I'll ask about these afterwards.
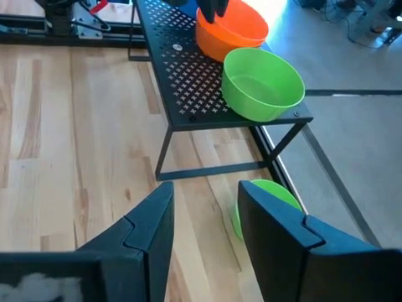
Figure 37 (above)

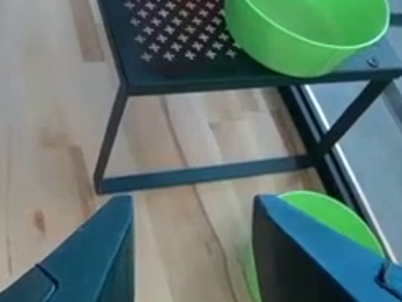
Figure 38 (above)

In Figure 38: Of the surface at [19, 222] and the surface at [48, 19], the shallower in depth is the surface at [19, 222].
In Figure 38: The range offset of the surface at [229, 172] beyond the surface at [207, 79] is 0.154 m.
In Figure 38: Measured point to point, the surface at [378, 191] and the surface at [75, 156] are 1.397 m apart.
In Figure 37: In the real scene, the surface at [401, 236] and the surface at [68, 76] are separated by 1.965 m, point to point.
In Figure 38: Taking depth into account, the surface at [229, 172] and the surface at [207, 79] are 0.170 m apart.
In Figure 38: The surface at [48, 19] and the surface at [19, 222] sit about 0.232 m from each other.
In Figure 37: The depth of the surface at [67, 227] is 0.379 m.
